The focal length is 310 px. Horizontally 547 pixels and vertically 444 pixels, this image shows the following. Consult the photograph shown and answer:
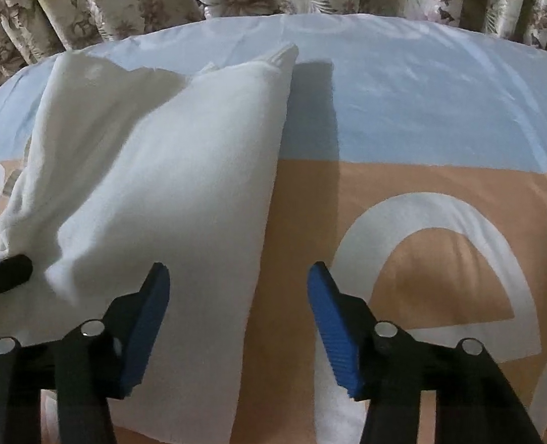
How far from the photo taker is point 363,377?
6.8 centimetres

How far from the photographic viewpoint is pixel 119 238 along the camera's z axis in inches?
6.01

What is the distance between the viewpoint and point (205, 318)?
0.143 meters

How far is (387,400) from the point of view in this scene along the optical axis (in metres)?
0.057

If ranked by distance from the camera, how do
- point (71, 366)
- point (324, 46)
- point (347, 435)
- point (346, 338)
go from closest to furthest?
point (71, 366)
point (346, 338)
point (347, 435)
point (324, 46)

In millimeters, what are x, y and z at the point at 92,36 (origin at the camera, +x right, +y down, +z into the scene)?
(-416, -433, 541)

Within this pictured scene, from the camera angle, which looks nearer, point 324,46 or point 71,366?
point 71,366

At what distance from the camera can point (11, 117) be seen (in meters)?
0.302

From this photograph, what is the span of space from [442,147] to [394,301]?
0.128 m

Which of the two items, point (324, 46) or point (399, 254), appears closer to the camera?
point (399, 254)

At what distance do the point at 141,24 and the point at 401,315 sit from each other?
66.6cm

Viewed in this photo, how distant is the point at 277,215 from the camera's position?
0.199m

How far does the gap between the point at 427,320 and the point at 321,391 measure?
6.8cm

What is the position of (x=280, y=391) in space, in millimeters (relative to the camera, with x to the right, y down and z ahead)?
(6, 89, 147)

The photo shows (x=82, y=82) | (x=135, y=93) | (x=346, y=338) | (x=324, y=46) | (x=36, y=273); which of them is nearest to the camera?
(x=346, y=338)

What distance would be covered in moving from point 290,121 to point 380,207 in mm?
100

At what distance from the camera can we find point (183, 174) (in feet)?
0.564

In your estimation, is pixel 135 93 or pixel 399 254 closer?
pixel 399 254

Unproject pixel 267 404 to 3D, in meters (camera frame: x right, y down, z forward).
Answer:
(0.000, 0.096, 0.144)

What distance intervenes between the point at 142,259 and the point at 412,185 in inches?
6.96

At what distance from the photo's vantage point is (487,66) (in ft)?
0.824

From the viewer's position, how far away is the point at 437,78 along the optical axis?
0.249 m

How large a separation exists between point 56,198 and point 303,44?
276mm
